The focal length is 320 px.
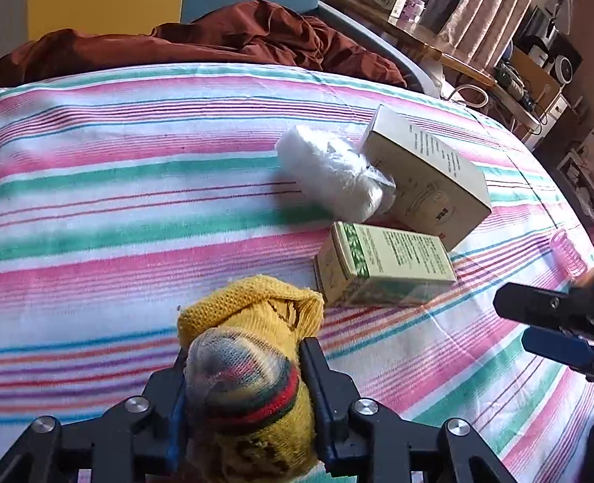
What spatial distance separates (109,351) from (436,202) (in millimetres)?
201

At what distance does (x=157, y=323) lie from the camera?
119 mm

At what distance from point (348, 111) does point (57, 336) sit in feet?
0.96

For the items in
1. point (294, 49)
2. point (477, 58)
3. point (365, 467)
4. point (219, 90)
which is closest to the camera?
point (365, 467)

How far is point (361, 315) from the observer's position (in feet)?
0.52

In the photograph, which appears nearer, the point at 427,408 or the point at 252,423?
the point at 252,423

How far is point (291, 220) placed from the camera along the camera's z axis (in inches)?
7.08

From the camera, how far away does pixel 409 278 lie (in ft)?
0.47

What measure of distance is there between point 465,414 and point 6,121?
371 millimetres

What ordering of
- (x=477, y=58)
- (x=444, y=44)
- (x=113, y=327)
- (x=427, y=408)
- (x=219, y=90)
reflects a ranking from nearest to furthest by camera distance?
1. (x=113, y=327)
2. (x=427, y=408)
3. (x=219, y=90)
4. (x=444, y=44)
5. (x=477, y=58)

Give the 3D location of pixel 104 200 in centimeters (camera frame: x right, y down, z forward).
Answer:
(-10.1, -2.3, 14.4)

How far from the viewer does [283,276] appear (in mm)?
155

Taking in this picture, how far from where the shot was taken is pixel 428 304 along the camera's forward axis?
180mm

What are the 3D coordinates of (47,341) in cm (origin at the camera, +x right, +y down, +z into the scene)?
(-10.1, 4.0, 9.4)

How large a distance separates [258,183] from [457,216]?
0.437 feet

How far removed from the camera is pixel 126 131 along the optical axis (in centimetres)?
17.9

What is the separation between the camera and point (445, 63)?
29.74 inches

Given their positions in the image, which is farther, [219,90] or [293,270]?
[219,90]

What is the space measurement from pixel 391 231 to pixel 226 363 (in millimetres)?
116

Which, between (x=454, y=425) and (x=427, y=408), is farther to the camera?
(x=427, y=408)

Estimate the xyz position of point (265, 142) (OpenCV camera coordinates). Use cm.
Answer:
(-2.1, -7.0, 21.6)

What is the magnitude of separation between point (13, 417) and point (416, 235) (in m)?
0.21

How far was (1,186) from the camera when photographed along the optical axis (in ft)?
0.40
